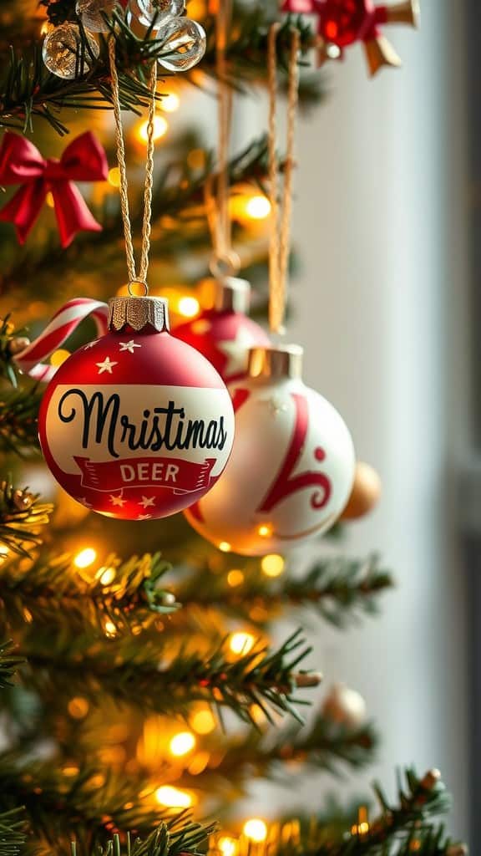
- Depth estimate for the golden ornament sphere at [363, 492], please. Measure in metres. Answer in a sentence.
- The distance between the lens and the golden ornament sphere at [363, 492] is 0.636 meters.
- Which object, the hanging string at [288, 177] or the gold ornament cap at [139, 313], has more distance to the camera? Answer in a sentence.
- Between the hanging string at [288, 177] and the gold ornament cap at [139, 313], the one lying at greater depth is the hanging string.
- Give me the depth of the red and white ornament at [137, 419]. Measure in metres. Answer in a sentence.
- The distance from the camera to the red and white ornament at [137, 419] comes out to 0.458 meters.
